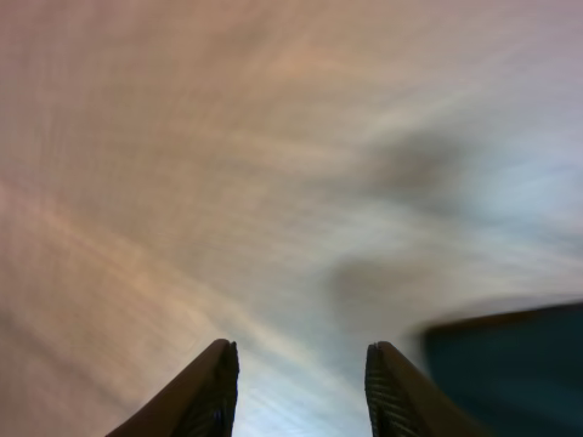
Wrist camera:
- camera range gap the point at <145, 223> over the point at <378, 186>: 4 centimeters.
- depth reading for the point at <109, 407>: 21 centimeters.
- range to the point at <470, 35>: 15 centimeters.
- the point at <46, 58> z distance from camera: 22 centimeters.
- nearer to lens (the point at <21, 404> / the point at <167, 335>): The point at <167, 335>.
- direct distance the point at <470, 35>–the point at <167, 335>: 19 centimeters.
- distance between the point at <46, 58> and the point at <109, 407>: 19 centimeters.
